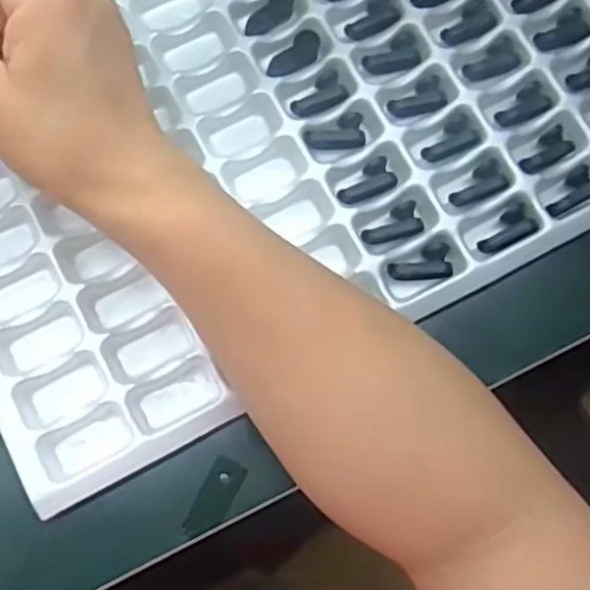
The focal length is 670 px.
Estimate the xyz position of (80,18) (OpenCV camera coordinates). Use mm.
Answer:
(-89, -114, 269)

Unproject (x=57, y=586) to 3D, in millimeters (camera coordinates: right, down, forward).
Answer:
(-125, 152, 343)

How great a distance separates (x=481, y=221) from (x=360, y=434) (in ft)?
0.501

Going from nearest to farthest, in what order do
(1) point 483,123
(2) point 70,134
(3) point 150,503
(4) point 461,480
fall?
(2) point 70,134 < (4) point 461,480 < (3) point 150,503 < (1) point 483,123

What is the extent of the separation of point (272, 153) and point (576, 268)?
0.729 ft

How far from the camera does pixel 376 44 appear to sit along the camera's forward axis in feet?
1.331

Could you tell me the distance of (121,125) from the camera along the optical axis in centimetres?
28.2

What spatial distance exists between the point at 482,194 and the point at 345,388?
15.3 cm

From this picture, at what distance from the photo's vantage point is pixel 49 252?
0.363 metres

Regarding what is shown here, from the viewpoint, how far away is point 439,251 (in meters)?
0.377

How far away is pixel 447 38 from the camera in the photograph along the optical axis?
0.411m

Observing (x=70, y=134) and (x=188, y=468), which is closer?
(x=70, y=134)

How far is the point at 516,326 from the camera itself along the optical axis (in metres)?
0.495

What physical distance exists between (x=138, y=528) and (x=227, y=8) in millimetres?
306

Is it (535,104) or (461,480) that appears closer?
(461,480)

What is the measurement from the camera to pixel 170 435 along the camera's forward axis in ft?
1.133

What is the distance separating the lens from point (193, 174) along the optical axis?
0.975 feet

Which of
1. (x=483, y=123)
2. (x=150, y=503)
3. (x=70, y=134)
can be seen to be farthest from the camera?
(x=483, y=123)

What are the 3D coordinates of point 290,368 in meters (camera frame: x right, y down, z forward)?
(-0.003, 0.034, 0.308)

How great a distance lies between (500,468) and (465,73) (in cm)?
23.7

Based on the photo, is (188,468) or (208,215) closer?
(208,215)

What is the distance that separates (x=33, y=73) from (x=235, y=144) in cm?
15.2

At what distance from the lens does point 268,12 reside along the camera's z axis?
408 mm
